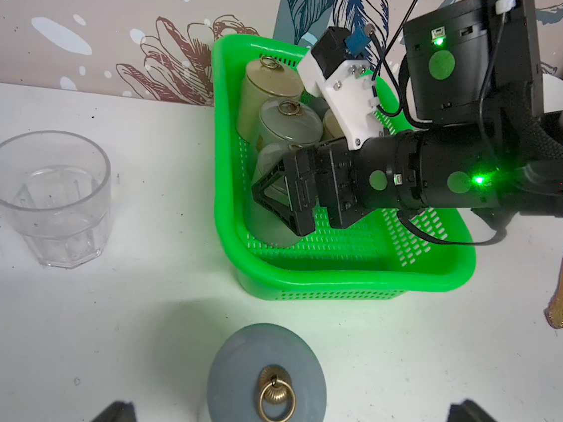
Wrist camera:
### If I pad the canvas so the bright green perforated plastic basket at pixel column 370, row 260 ends up centred, which side needs no padding, right or left?
A: right
B: left
B

### Which thirds line would the bright green perforated plastic basket at pixel column 370, row 260 have to cross the centre of the frame to reach: right or left?
A: right
B: left
B

